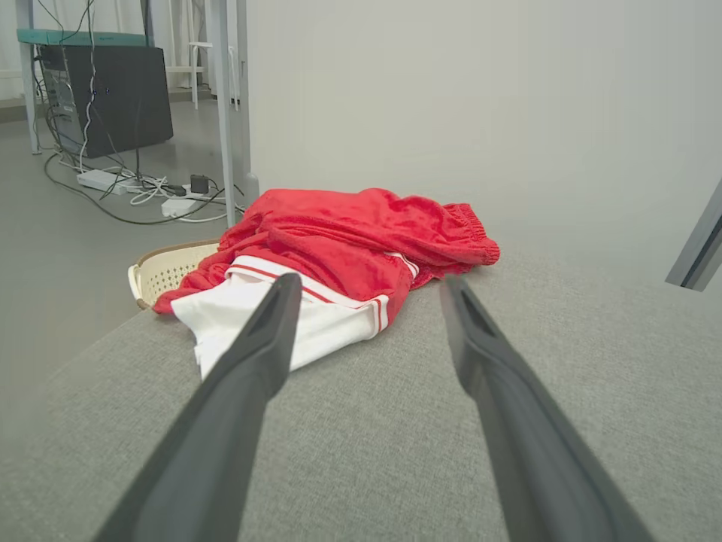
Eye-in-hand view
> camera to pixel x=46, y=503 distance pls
0.181 m
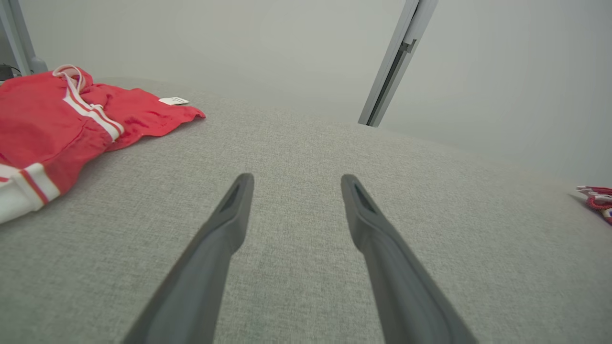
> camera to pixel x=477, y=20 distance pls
0.560 m
